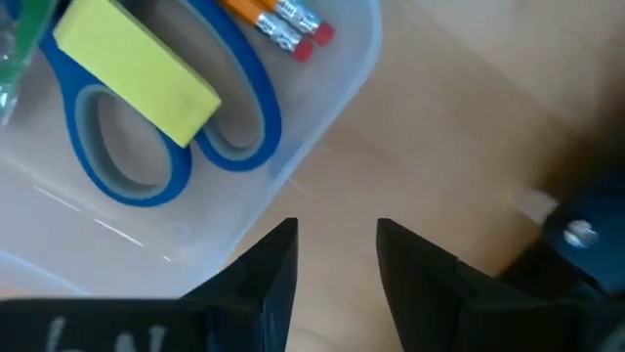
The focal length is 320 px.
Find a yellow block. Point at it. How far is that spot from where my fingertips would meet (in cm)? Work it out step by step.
Where the fingertips would meet: pixel (340, 231), depth ~ 10.9 cm
Yellow block: pixel (104, 39), depth ~ 9.3 cm
Ahead = object depth - fingertip depth = 9.3 - 10.9 = -1.6 cm
Right of the fingertips ~ -7.1 cm
Down from the fingertips ~ -6.0 cm
Straight-line distance = sqrt(ahead**2 + right**2 + down**2) = sqrt((-1.6)**2 + (-7.1)**2 + (-6.0)**2) = 9.4 cm
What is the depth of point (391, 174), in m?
0.12
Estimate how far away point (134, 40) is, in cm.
9.4
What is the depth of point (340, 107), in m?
0.12
